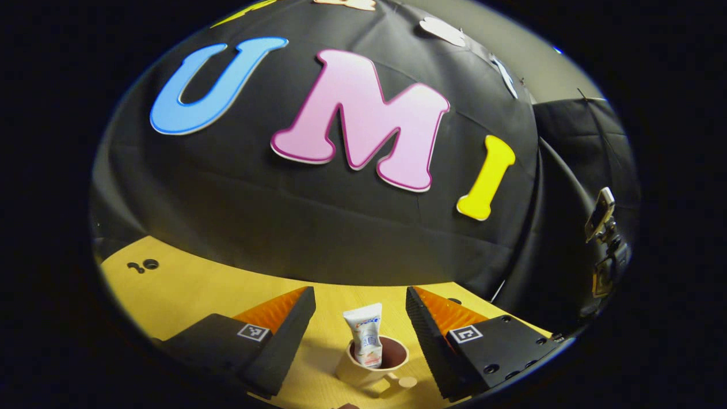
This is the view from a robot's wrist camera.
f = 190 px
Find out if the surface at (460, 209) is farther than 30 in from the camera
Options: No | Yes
No

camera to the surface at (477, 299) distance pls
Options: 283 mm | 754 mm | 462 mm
462 mm

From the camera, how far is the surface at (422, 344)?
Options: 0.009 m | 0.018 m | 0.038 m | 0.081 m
0.081 m

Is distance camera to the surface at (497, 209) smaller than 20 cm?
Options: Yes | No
No

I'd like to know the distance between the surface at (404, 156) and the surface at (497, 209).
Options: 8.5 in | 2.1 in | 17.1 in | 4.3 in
17.1 in

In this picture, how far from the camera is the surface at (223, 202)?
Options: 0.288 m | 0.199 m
0.288 m

